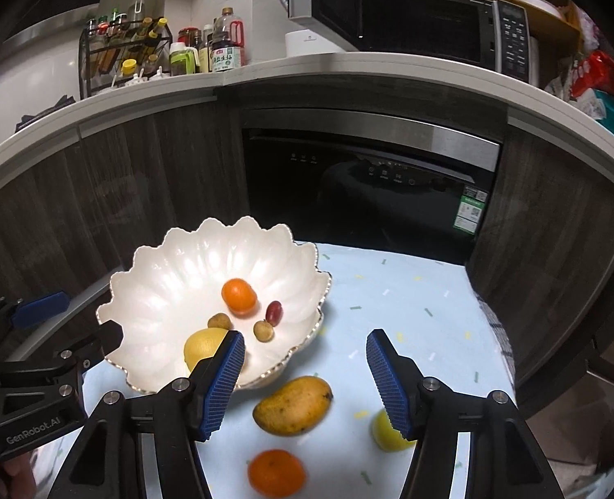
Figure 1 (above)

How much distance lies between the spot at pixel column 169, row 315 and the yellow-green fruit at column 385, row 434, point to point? 11.6 in
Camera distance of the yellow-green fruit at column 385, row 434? 6.2 in
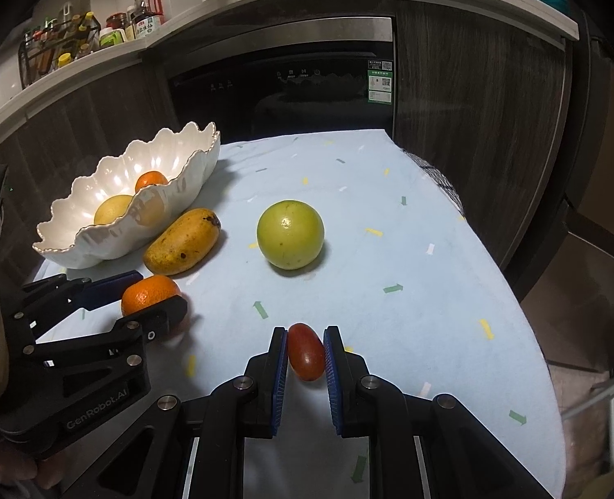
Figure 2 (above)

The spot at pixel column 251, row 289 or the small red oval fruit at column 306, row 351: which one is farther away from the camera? The spot at pixel column 251, row 289
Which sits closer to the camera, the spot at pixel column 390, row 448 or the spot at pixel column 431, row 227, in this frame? The spot at pixel column 390, row 448
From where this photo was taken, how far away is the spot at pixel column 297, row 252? 6.4 in
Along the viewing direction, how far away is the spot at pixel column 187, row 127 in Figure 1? 20.1 in
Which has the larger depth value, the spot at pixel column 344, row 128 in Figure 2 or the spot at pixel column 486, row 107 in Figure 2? The spot at pixel column 344, row 128 in Figure 2
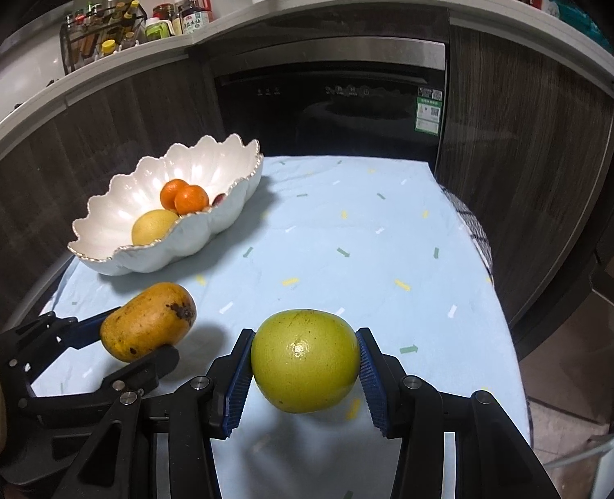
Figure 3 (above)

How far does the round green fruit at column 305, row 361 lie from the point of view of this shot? 3.3 in
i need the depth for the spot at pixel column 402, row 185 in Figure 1 17.3 in
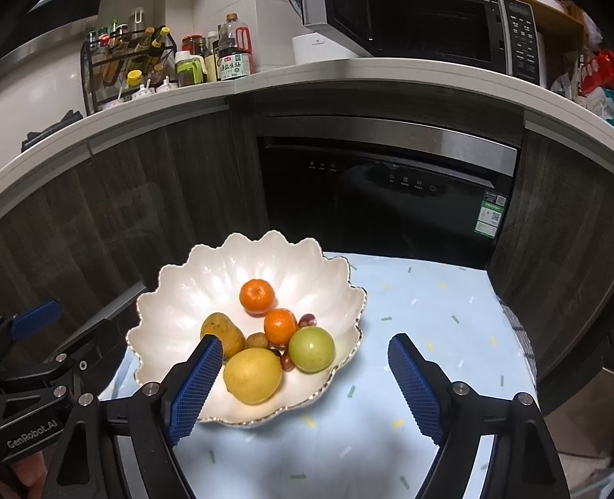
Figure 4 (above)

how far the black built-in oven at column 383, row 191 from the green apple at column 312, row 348 14.2 in
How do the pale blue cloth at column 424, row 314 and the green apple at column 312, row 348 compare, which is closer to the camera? The green apple
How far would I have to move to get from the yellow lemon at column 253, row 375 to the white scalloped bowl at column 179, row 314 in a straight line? 6.7 in
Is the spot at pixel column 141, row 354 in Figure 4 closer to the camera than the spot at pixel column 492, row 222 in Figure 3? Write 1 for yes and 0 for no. 1
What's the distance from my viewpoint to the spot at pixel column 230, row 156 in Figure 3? 13.9 in
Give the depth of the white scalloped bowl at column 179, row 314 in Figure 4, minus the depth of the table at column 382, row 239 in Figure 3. 2.4 in
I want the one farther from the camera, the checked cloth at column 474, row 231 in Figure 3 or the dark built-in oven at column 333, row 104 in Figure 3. The dark built-in oven
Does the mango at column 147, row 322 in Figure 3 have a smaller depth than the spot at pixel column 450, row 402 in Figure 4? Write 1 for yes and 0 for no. 0
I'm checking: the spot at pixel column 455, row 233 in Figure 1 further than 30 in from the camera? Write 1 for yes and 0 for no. 0
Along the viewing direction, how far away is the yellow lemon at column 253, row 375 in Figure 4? 8.1 in
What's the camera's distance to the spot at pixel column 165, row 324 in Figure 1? 11.1 in
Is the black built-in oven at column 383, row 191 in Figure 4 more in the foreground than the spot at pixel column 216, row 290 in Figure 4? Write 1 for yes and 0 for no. 0
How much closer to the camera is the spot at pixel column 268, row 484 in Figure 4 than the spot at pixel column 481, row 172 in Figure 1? 7.1 in
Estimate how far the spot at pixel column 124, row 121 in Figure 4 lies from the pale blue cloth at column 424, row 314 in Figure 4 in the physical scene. 24.0 in
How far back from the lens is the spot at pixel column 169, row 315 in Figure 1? 11.6 in
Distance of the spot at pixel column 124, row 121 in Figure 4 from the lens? 13.4 in
